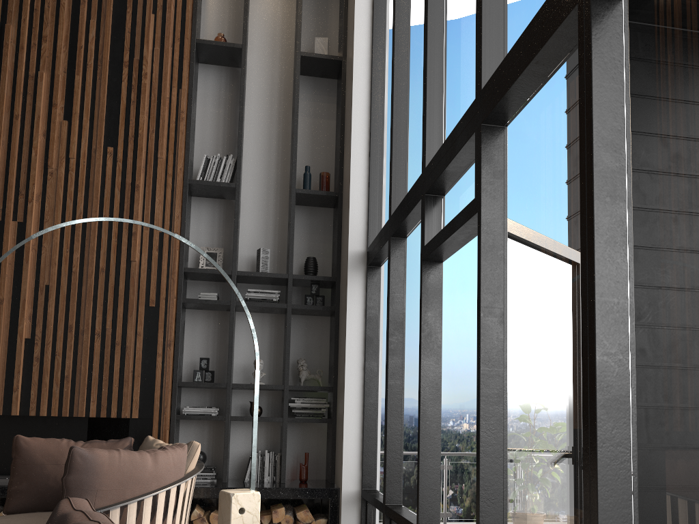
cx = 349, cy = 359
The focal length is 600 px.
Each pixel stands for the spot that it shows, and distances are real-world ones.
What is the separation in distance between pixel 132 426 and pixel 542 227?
392 centimetres

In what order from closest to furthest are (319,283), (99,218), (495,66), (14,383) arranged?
(495,66), (99,218), (14,383), (319,283)

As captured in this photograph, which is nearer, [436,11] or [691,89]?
[691,89]

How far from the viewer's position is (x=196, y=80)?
5716 mm

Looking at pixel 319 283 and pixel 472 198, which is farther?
pixel 319 283

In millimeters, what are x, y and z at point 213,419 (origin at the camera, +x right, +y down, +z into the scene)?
(-1200, 535, 5265)

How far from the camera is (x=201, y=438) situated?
556 centimetres

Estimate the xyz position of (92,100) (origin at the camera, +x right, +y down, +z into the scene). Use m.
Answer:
(-2.23, -2.25, 5.19)

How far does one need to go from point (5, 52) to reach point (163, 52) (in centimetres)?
129

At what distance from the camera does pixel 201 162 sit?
579cm

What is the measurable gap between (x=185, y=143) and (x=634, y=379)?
4.93m

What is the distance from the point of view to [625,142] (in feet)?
5.76

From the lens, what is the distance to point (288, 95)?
600 centimetres

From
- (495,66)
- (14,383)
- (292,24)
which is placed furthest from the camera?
(292,24)

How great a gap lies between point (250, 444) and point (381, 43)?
151 inches

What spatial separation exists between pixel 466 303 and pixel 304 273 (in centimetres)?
2010

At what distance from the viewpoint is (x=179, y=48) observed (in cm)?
534

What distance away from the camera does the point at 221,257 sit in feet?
18.4

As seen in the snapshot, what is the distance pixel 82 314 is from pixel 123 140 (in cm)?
157

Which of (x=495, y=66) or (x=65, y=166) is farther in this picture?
(x=65, y=166)

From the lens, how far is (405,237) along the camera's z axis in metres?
4.36

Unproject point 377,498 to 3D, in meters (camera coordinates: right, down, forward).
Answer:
(0.21, 1.04, 4.45)

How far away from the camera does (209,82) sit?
587cm
